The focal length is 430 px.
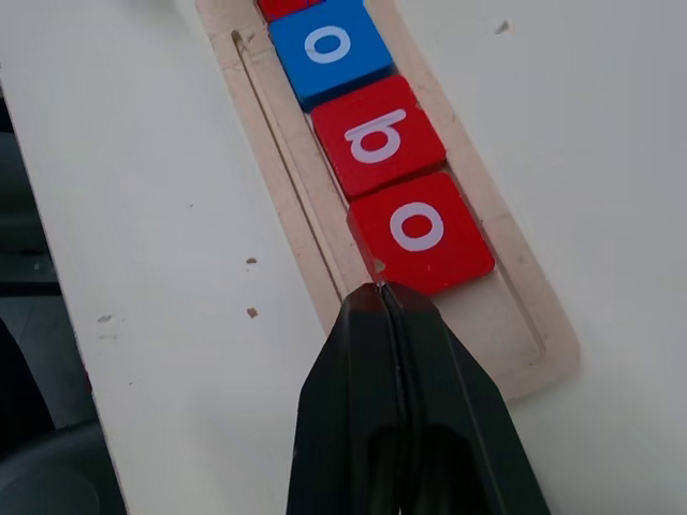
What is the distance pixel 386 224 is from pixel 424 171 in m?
0.019

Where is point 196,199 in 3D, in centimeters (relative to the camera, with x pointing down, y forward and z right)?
(-1.8, 13.2, -4.4)

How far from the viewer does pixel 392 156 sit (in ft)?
0.387

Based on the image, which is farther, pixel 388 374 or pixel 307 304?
pixel 307 304

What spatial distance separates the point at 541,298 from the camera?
0.117 m

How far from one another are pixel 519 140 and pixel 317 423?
10.7 centimetres

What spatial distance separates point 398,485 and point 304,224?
7.7 cm

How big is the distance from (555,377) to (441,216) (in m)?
0.052

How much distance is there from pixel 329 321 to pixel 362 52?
0.261ft

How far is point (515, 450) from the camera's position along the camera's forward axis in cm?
6.2

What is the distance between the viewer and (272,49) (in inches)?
5.23

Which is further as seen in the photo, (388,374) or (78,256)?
(78,256)

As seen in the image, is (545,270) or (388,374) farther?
(545,270)

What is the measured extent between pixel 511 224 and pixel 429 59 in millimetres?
60

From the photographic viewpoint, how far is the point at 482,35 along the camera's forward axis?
13.8 centimetres

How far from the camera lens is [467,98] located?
133 millimetres

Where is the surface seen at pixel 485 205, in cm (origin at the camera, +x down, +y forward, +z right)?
(-1.5, 12.3, 4.3)

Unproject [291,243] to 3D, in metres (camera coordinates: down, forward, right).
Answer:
(-0.004, 0.124, -0.013)

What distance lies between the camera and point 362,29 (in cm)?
12.7

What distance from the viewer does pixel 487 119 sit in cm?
13.1

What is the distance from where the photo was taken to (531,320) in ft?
0.378
